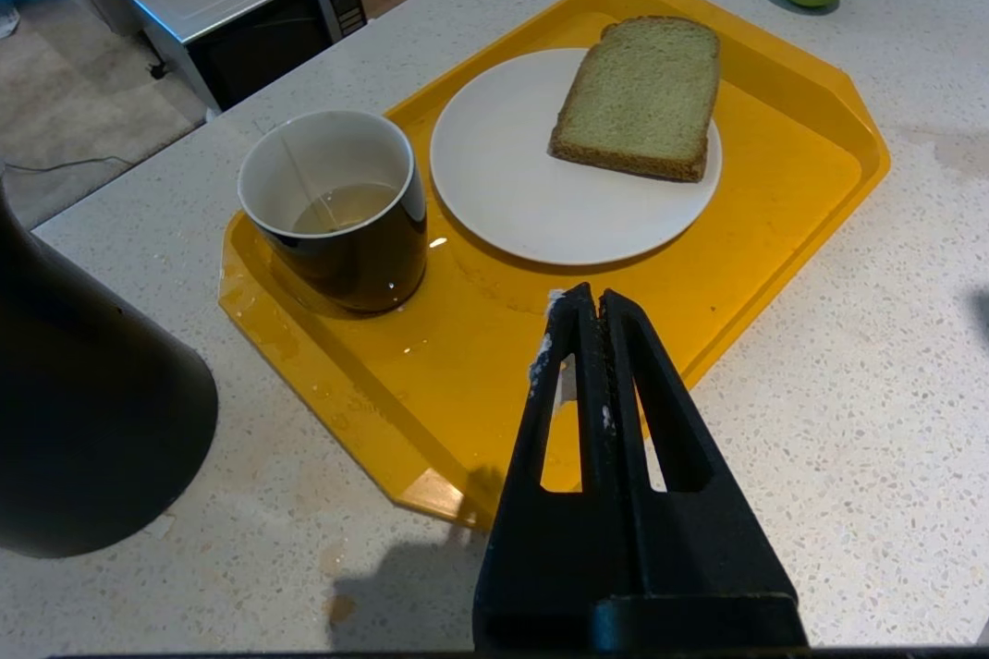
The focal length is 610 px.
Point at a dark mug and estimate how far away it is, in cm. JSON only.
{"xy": [335, 212], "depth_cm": 36.1}
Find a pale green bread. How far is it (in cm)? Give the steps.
Location: (641, 96)
Edge pixels: (573, 80), (714, 106)
Size in the image = √((714 - 573)² + (106 - 80)²) = 143 px
Physical size ≈ 10.1 cm
Distance from the camera = focal length × physical size / size in the image = 610 × 10.1 / 143 = 43.1 cm
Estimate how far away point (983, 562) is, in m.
0.30
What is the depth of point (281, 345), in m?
0.34
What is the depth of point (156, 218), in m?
0.42
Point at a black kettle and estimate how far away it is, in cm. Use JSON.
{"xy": [51, 363], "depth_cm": 24.1}
